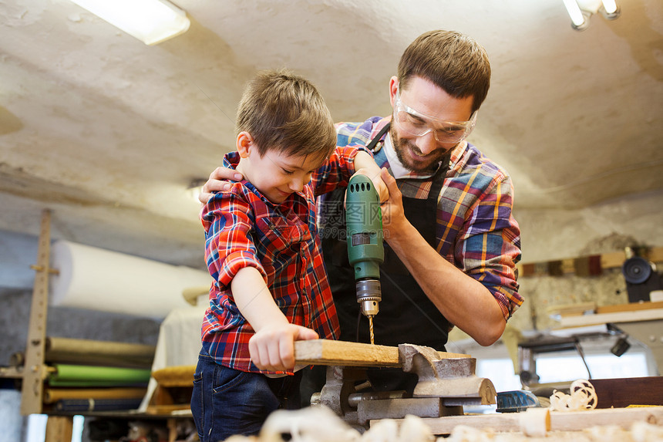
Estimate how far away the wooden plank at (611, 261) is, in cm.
535.5
